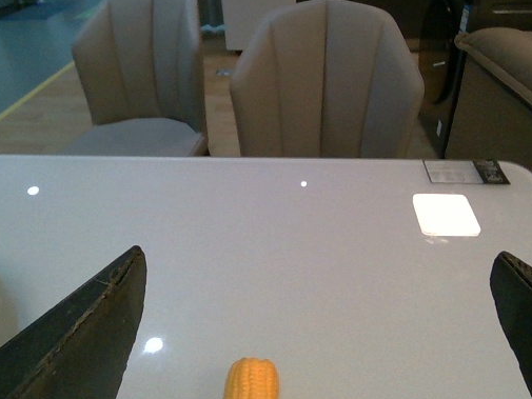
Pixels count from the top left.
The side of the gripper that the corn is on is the left.
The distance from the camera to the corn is 354 millimeters.
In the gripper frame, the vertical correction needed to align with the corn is 269 millimeters down.
